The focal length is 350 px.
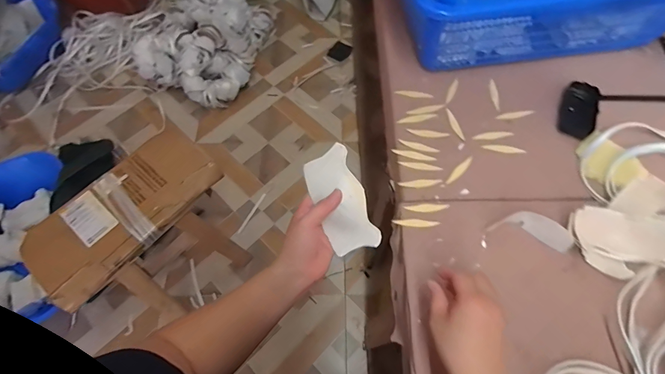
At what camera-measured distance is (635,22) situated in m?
0.589

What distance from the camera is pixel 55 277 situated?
0.707m

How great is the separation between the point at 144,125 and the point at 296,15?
2.989 feet

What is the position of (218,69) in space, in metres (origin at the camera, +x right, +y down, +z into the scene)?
(-0.477, -0.492, 1.461)

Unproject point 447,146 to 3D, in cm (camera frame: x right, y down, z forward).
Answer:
(19.1, -6.8, 58.1)

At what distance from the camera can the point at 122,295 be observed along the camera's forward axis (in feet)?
3.721

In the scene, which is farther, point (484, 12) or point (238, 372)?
point (238, 372)

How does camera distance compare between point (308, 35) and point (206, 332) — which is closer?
point (206, 332)

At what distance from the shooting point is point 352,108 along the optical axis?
145.0 cm

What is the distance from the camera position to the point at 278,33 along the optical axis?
1.715 metres

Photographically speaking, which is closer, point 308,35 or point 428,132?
point 428,132

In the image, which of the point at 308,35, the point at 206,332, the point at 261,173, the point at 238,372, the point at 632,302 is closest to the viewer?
the point at 206,332

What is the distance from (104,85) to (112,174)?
0.968 m

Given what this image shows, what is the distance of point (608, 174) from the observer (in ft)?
1.742

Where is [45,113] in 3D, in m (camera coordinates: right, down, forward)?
(-1.228, -0.313, 1.496)

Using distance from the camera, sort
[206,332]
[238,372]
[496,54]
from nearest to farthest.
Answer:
[206,332] → [496,54] → [238,372]

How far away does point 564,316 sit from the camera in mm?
460

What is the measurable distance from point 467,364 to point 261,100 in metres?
1.337

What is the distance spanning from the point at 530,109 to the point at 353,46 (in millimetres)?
1150

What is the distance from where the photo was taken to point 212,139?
4.591ft

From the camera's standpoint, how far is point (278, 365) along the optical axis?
1.040m

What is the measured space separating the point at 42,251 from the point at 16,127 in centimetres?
105.6

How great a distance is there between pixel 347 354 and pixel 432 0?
95.5 centimetres
